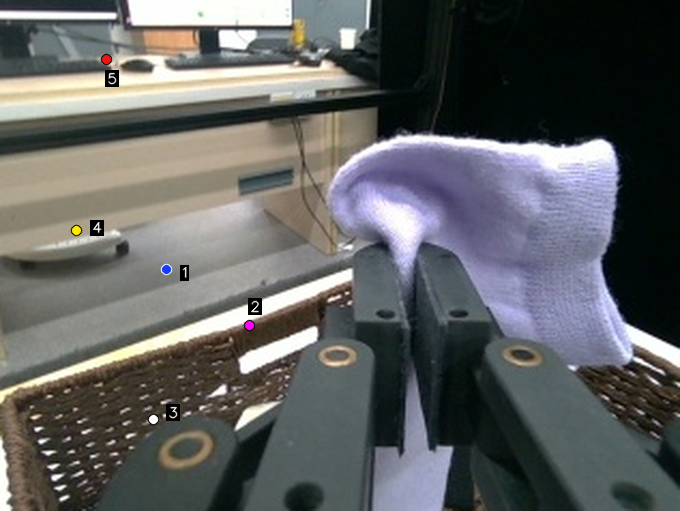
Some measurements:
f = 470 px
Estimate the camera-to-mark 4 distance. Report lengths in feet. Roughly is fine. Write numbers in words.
five feet
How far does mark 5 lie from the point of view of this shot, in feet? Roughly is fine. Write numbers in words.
five feet
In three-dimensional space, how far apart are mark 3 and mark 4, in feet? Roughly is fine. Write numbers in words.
four feet
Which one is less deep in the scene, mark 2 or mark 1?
mark 2
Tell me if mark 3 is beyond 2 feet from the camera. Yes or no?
no
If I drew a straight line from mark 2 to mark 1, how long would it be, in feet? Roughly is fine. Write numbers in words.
five feet
